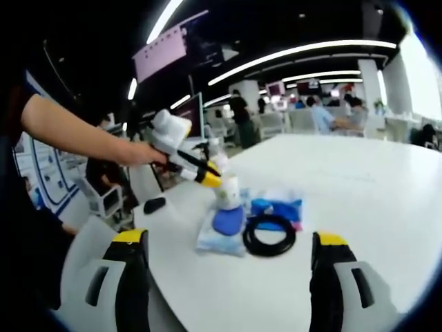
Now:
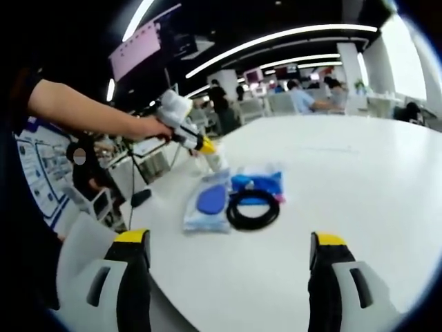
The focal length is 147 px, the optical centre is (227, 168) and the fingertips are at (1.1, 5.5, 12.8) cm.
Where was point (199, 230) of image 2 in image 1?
[213, 251]
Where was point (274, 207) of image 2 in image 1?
[290, 235]
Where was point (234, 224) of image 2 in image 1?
[250, 249]
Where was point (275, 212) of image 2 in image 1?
[291, 241]
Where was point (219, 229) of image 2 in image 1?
[234, 252]
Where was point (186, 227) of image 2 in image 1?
[200, 246]
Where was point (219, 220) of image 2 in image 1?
[235, 243]
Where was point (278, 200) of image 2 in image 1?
[295, 228]
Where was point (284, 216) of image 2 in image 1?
[300, 246]
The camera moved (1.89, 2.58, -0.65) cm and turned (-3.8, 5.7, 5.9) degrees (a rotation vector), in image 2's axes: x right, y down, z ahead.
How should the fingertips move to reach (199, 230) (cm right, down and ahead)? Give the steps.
Same point in image 1: (213, 251)
Lens distortion: too large to triangulate
Depth ≈ 28.7 cm
Right of the camera ≈ -6.0 cm
Down from the camera ≈ 13.2 cm
Offset = (right, down, depth) - fingertips = (-6.0, 13.2, 28.7) - (1.1, 5.5, 12.8) = (-7.1, 7.7, 15.9) cm
Would closing now pinch that exact spot? no
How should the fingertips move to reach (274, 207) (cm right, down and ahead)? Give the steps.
Same point in image 1: (290, 235)
Lens distortion: too large to triangulate
Depth ≈ 27.3 cm
Right of the camera ≈ 9.2 cm
Down from the camera ≈ 7.7 cm
Offset = (right, down, depth) - fingertips = (9.2, 7.7, 27.3) - (1.1, 5.5, 12.8) = (8.1, 2.2, 14.5) cm
Would closing now pinch that exact spot? no
